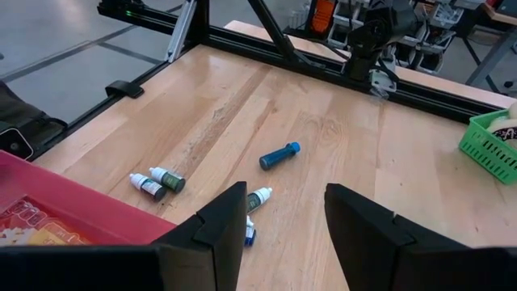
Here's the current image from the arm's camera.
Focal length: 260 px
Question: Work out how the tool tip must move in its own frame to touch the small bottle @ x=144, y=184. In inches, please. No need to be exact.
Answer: 6 inches left, 4 inches down, 7 inches forward

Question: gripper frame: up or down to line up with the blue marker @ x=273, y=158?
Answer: down

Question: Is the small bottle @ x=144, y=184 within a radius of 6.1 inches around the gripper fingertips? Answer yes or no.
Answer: no

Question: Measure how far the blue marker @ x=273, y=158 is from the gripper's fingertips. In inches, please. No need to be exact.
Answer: 10 inches

